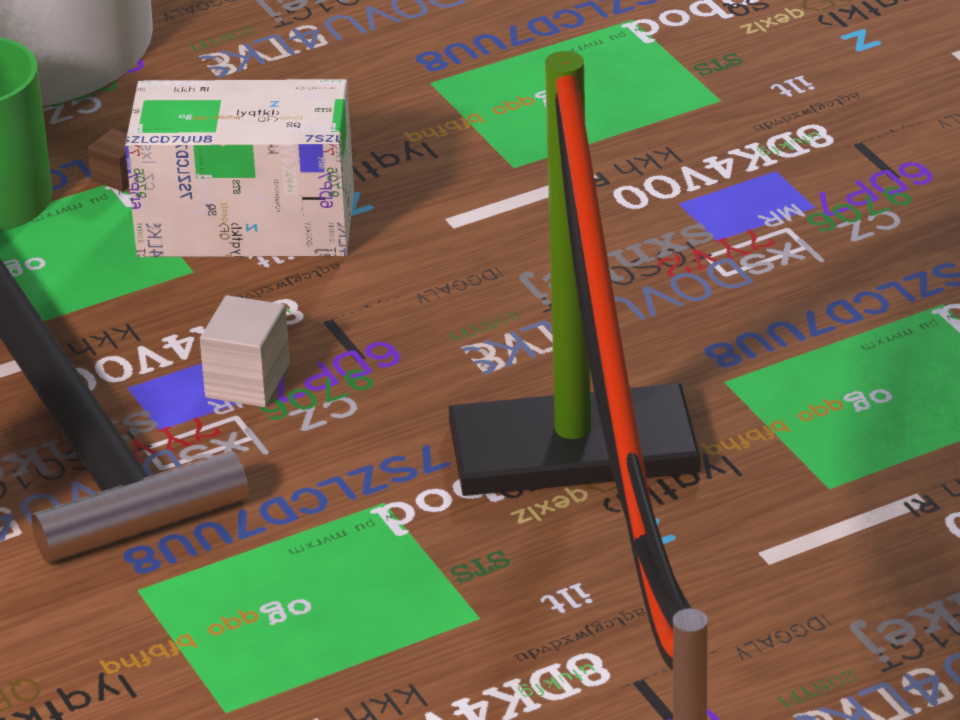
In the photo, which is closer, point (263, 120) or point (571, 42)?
point (263, 120)

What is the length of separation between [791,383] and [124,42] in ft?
1.661

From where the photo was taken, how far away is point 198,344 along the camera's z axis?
212.5 centimetres

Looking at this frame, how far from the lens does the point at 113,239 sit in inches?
86.97

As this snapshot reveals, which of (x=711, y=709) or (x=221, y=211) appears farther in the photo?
(x=221, y=211)

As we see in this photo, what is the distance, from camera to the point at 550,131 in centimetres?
191.2

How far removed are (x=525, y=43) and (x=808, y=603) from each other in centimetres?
55.0

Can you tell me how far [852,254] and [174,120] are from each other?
0.389 m

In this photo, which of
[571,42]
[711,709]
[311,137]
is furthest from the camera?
[571,42]

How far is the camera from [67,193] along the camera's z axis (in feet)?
7.376

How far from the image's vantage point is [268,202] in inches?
85.32

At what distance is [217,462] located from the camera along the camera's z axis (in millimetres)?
1998

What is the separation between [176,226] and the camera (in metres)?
2.179

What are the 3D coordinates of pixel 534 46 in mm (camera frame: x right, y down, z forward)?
(33, -192, 2360)

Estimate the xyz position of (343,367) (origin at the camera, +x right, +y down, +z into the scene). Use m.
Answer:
(-0.074, 0.004, 2.104)

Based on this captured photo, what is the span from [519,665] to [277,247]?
37.9 centimetres

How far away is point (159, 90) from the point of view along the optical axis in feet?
7.185
